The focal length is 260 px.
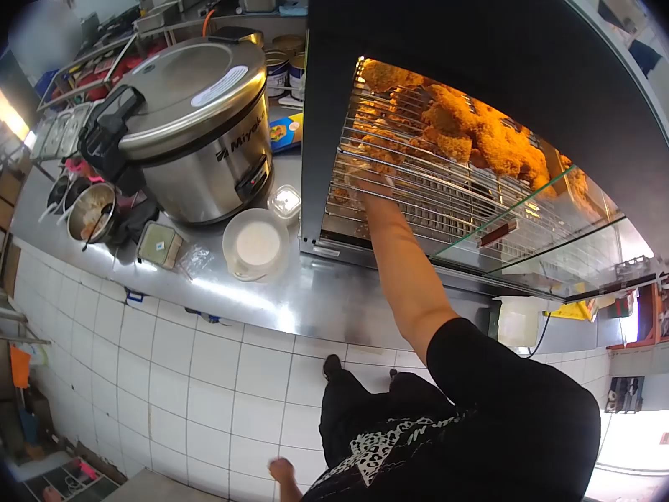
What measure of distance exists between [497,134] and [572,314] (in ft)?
2.97

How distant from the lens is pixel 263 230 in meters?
0.60

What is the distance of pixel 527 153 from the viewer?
330mm

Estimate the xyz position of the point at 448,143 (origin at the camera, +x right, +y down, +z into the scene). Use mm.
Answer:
(164, -156, 322)

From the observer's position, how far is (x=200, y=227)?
645mm

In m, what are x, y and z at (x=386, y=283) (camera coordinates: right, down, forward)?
(0.081, 0.051, 0.391)

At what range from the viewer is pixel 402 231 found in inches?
15.61

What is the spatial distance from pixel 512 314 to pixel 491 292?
11.8cm

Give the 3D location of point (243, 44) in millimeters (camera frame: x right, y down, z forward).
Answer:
(-190, -424, 374)

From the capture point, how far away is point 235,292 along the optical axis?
596 millimetres

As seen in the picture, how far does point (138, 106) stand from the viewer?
29.3cm

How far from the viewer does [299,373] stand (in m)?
1.33

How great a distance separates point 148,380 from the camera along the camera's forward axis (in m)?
1.16

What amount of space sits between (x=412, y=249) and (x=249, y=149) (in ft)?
1.43

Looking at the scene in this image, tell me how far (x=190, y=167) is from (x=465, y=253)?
0.86 meters

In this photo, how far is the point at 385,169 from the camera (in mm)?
406
